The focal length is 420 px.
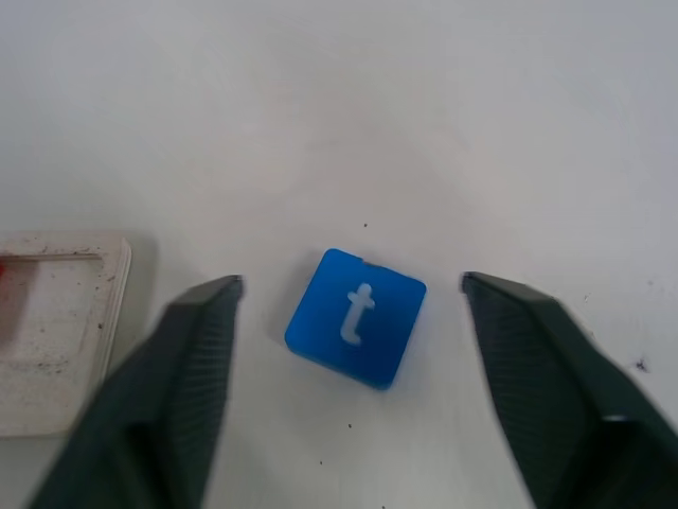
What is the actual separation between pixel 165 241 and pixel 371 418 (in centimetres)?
8.2

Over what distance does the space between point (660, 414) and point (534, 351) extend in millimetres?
19

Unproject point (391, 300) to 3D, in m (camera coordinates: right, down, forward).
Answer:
(0.016, 0.012, 0.113)

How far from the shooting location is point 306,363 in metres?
0.115

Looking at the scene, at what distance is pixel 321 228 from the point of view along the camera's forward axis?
137 millimetres

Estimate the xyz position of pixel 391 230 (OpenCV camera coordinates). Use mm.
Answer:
(19, -8, 137)

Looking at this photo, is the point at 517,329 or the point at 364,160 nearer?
the point at 517,329

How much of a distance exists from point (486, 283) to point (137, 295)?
9.8cm

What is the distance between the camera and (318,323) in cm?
11.0

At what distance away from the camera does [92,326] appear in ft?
0.369

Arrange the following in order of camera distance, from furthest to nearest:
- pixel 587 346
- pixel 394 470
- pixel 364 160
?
pixel 364 160, pixel 394 470, pixel 587 346

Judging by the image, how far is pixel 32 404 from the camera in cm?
10.4

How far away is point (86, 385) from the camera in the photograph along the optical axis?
105 mm

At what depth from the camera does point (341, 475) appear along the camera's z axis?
10.0 centimetres

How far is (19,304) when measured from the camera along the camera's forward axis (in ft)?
0.385

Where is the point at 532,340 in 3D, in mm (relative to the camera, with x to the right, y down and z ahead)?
(34, 15, 71)

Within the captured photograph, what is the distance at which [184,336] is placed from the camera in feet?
0.226

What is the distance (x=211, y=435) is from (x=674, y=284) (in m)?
0.139

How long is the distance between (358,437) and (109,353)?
71 millimetres

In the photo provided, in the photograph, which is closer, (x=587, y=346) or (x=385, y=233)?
(x=587, y=346)

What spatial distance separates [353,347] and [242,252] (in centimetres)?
4.8

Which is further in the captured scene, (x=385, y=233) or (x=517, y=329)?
(x=385, y=233)

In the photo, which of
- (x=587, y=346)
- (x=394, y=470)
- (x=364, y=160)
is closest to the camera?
(x=587, y=346)
